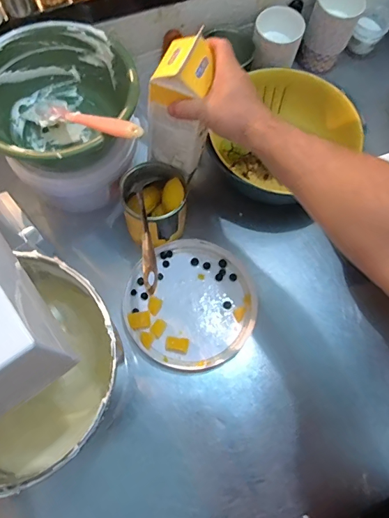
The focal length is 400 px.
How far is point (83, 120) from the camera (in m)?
0.536
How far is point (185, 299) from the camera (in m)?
0.628
